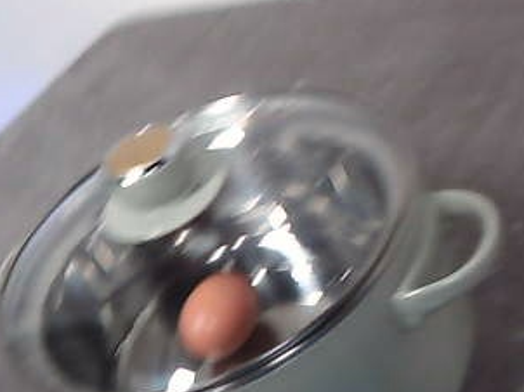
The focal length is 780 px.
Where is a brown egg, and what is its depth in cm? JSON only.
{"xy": [221, 306], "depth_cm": 44.3}
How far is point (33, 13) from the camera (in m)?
1.178
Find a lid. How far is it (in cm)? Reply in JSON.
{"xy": [281, 191], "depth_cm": 46.5}
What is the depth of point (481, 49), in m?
0.662
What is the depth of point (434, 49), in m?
0.693
